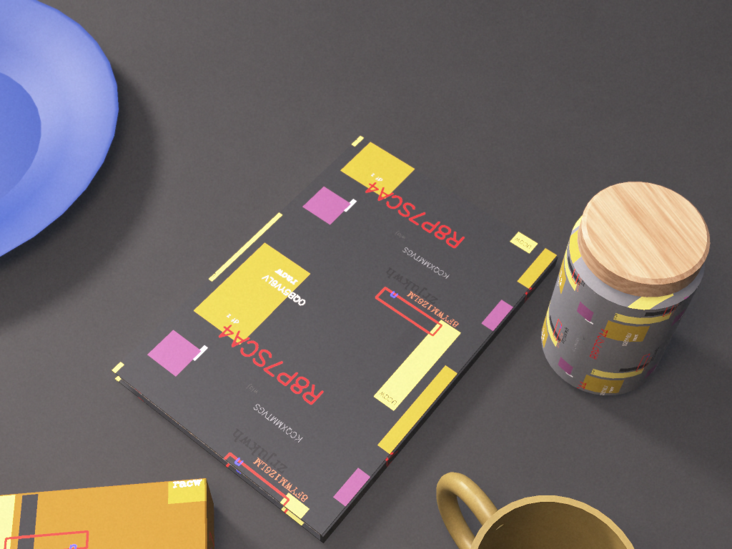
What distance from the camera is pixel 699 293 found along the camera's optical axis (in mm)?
620

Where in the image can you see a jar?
(624, 287)

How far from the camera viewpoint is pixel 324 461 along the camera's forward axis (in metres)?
0.543

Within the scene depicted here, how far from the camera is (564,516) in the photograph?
0.460 m

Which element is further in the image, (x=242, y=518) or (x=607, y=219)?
(x=242, y=518)

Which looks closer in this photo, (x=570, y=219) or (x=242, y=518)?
(x=242, y=518)

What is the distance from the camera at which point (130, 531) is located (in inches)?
19.45

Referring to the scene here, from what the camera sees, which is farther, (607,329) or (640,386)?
(640,386)

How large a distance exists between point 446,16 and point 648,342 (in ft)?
1.077

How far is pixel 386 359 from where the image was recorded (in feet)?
1.897

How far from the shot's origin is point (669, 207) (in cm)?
50.9

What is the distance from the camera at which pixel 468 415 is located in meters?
0.572

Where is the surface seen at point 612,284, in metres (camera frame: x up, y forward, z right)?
(-0.005, 0.495, 0.118)

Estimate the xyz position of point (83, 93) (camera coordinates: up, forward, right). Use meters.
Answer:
(0.120, 0.682, -0.187)

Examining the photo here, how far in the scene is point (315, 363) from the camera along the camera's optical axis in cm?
57.6

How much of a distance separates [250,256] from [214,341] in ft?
0.201

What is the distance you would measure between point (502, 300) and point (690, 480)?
0.143m

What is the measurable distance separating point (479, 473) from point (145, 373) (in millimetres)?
191
